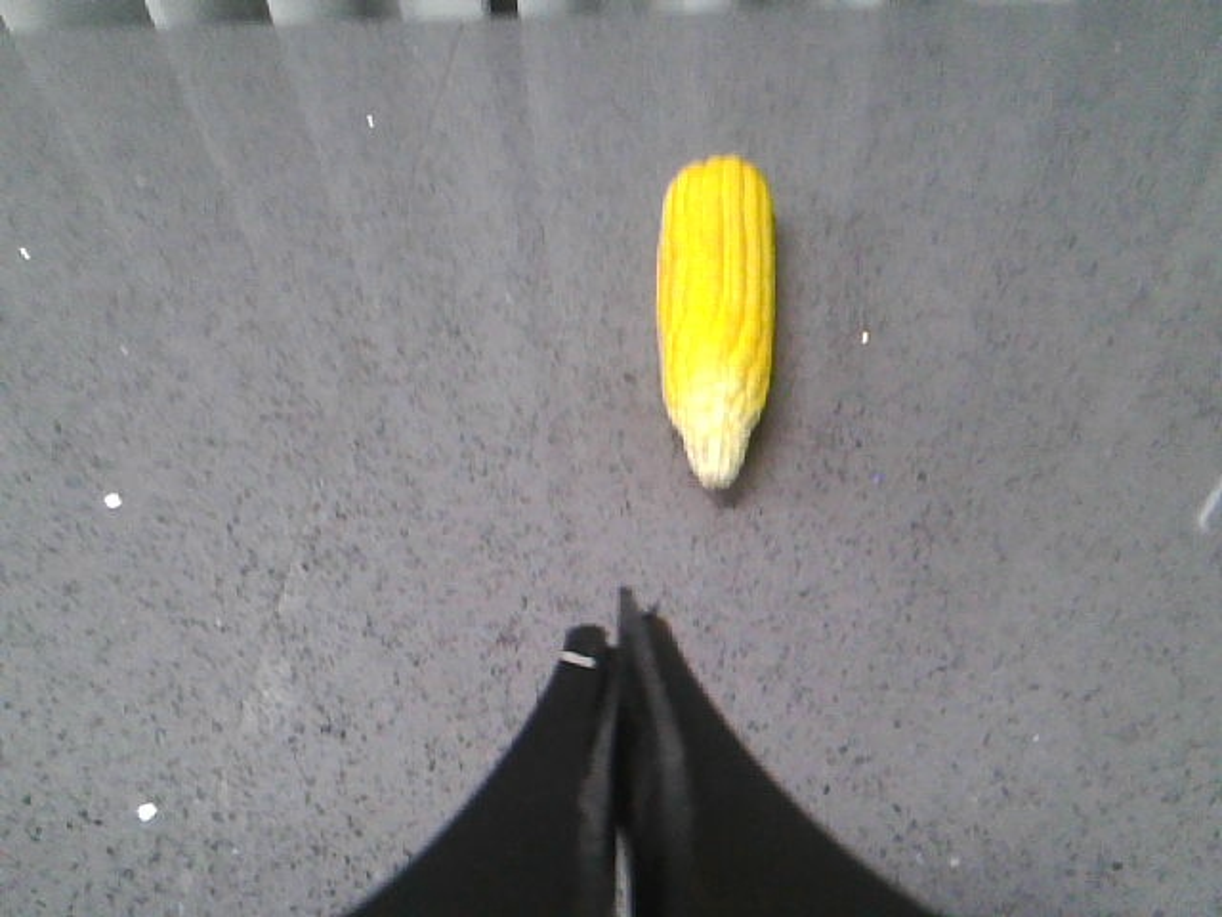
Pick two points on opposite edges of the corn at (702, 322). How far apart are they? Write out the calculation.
Real span: about 4.7 cm
Edges: (657, 322), (774, 322)
Span in pixels = 774 - 657 = 117 px
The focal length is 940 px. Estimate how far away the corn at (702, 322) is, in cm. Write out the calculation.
Distance = focal length * real span / span in pixels = 940 * 4.7 / 117 = 37.8 cm
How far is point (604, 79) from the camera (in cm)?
58.5
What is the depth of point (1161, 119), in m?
0.53
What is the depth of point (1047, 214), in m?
0.47
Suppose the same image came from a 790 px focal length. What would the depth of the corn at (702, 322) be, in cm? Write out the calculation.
Distance = focal length * real span / span in pixels = 790 * 4.7 / 117 = 31.7 cm
